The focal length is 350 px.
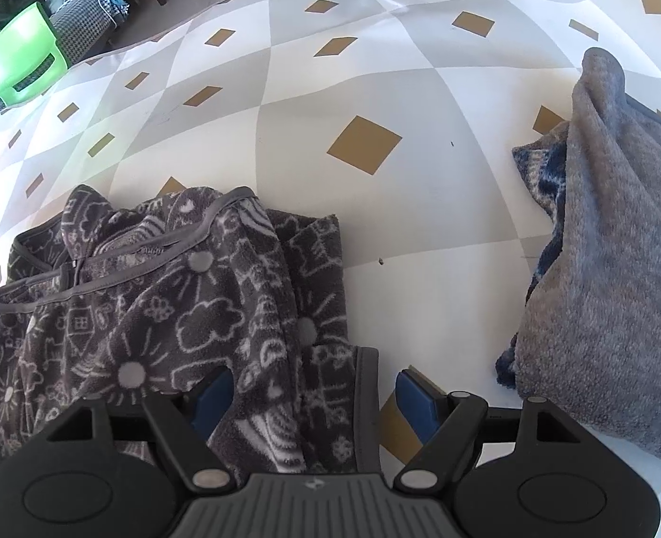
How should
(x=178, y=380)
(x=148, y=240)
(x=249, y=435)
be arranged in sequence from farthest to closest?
(x=148, y=240)
(x=178, y=380)
(x=249, y=435)

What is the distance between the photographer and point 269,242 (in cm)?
18.5

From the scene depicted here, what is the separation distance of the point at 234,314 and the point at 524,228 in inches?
7.27

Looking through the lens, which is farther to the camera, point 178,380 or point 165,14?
point 165,14

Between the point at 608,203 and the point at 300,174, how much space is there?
20.0 cm

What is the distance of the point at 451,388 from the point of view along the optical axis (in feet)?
0.56

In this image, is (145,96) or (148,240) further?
(145,96)

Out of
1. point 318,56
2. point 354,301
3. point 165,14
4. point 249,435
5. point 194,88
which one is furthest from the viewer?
point 165,14

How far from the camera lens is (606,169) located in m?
0.14

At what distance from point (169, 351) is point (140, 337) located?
0.070ft

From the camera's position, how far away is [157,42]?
55.8cm

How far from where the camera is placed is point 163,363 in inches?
7.07

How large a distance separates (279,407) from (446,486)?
10.2cm

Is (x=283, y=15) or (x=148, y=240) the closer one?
(x=148, y=240)

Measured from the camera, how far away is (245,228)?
18.1 cm

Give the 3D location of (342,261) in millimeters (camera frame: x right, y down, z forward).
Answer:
(7, -4, 201)

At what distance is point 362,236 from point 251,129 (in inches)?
5.92

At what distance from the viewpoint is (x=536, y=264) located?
19.2cm

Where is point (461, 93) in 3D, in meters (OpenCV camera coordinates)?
(0.113, -0.152, 0.263)

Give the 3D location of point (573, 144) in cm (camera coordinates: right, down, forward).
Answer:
(14.5, -7.7, 16.6)

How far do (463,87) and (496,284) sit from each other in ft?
0.61

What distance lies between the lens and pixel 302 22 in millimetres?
429

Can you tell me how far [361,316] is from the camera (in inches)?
7.72
